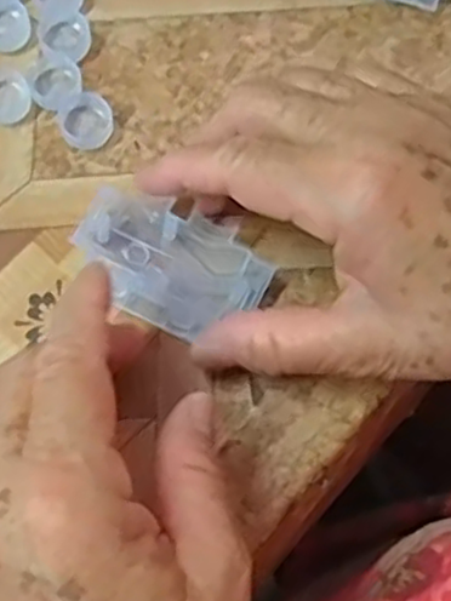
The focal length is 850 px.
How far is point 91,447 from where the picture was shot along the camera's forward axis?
0.695ft

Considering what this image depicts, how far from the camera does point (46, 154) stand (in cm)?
32.5

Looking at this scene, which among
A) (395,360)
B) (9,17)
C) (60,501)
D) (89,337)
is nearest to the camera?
(60,501)

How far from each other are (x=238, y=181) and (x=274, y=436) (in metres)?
0.089

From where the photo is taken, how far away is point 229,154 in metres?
0.275

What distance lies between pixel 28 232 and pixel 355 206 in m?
0.127

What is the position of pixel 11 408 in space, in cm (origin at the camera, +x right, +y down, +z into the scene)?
(-5.9, 3.0, 23.1)

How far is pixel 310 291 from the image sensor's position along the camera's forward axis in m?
0.316

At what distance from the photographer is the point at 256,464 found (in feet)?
0.964

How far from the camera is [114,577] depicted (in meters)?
0.200

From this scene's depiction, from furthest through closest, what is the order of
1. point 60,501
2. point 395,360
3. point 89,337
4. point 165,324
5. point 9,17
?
point 9,17, point 165,324, point 395,360, point 89,337, point 60,501

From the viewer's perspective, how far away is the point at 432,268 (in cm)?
25.6

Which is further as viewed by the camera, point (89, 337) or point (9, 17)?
point (9, 17)

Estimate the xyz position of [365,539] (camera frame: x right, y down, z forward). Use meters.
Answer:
(0.067, 0.117, 0.415)

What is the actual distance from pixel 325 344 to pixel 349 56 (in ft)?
0.437

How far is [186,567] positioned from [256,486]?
3.02 inches

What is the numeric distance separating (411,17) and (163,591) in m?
0.253

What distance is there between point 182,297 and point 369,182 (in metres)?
0.086

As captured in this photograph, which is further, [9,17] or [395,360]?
[9,17]

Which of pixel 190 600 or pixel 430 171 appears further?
pixel 430 171

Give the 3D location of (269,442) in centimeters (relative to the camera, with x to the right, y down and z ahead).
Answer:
(1.5, 5.0, 29.7)

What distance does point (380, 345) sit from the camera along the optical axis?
269 mm

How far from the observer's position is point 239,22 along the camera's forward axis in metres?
0.350
